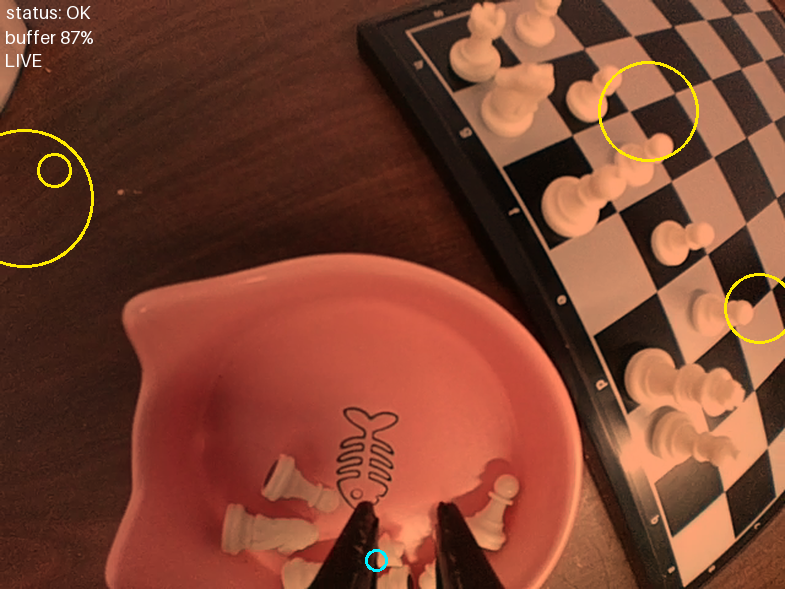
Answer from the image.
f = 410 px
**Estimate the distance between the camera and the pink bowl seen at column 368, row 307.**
5.0 inches

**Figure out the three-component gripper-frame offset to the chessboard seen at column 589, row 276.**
2.3 inches right, 1.7 inches up, 2.3 inches forward

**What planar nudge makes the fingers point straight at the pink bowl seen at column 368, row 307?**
0.5 inches left, 1.3 inches up

